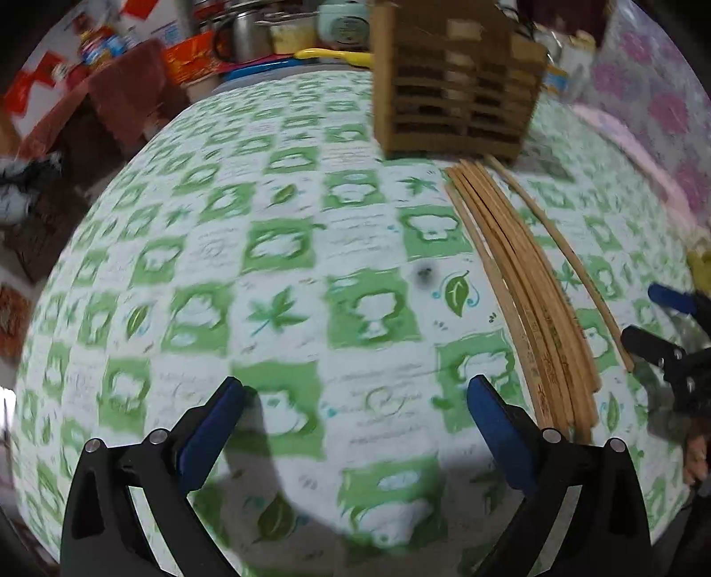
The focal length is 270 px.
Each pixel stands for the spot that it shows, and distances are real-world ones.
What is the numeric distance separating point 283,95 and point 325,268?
0.357 metres

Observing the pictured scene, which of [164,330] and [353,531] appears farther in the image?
[164,330]

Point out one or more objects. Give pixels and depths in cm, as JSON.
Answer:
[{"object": "table", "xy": [222, 266], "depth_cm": 14.5}, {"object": "wooden holder", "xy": [453, 84], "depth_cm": 15.1}]

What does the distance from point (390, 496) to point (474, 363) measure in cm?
7.1

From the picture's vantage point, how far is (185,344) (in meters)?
0.120

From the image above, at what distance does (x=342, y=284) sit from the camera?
0.139 m

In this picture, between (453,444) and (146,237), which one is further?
(146,237)

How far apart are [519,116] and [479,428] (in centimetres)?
25.3

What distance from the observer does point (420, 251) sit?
15.2cm

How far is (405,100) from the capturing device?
16.3cm

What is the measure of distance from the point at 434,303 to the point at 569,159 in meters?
0.329

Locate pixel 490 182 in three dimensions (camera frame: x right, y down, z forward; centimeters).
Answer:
(10.7, -9.6, 18.4)

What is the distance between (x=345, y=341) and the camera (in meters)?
0.123

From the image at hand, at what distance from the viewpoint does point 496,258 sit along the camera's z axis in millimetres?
149

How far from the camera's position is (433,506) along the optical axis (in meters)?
0.084

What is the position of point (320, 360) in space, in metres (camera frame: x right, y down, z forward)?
(-0.016, 0.026, 0.118)

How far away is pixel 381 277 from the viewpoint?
14.2 cm

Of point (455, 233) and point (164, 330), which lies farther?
point (455, 233)
